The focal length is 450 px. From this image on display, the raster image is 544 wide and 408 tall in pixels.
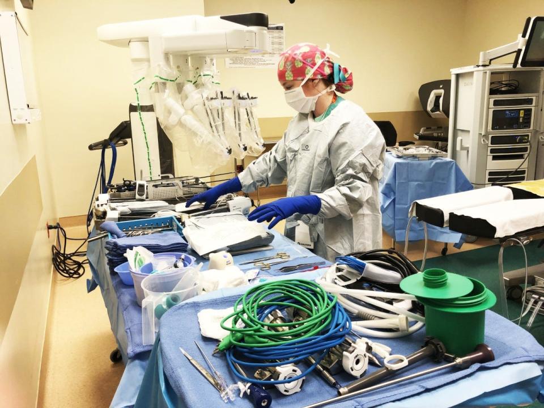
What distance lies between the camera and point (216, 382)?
0.82 metres

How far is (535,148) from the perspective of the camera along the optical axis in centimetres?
393

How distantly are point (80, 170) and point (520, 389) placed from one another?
14.5 feet

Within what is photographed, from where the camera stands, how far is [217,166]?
7.97 ft

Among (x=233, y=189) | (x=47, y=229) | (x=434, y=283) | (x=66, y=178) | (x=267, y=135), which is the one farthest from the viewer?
(x=267, y=135)

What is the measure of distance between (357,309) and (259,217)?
84 centimetres

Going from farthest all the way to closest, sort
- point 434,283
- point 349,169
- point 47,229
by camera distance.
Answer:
1. point 47,229
2. point 349,169
3. point 434,283

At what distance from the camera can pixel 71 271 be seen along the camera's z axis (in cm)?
362

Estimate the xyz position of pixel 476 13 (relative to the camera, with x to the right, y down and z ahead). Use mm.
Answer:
(2730, -2541, 5953)

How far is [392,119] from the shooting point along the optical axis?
610 centimetres

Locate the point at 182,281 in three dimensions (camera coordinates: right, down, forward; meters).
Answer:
(-0.24, 0.21, 1.20)

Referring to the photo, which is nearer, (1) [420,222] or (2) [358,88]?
(1) [420,222]

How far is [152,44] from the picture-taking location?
2455mm

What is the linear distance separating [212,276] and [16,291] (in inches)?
38.4

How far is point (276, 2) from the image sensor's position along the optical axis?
533 centimetres

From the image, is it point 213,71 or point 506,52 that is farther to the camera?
point 506,52

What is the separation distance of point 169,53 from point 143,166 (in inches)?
27.2

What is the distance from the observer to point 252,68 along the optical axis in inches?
213

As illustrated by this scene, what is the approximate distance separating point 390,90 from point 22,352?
17.9 feet

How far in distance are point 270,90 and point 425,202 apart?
358cm

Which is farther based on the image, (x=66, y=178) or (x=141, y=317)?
(x=66, y=178)

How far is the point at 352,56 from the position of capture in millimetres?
5773

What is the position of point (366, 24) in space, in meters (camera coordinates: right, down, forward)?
(1.23, -2.32, 5.77)
